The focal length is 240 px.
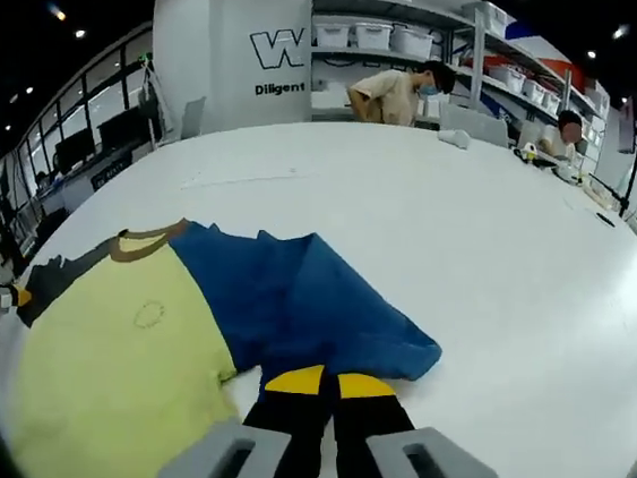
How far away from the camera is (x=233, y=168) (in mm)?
457

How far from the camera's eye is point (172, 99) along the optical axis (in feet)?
5.810

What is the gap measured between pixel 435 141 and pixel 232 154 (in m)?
0.637

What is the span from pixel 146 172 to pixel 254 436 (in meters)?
0.743

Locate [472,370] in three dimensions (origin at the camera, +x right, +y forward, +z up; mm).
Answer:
(109, 124, -91)

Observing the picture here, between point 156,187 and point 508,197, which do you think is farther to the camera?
point 156,187

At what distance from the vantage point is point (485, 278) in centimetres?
19.5

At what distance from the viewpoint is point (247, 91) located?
2.105m

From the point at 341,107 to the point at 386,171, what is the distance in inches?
69.02

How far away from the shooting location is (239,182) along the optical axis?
39.1 centimetres

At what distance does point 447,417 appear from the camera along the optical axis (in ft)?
0.331

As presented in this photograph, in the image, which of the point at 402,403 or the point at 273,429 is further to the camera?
the point at 402,403

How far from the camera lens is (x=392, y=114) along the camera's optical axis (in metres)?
1.223

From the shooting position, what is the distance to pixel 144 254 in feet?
0.771

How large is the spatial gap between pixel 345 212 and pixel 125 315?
0.273 meters

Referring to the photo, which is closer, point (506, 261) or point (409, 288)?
point (409, 288)

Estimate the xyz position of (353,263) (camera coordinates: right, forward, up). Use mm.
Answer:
(32, 219, -22)
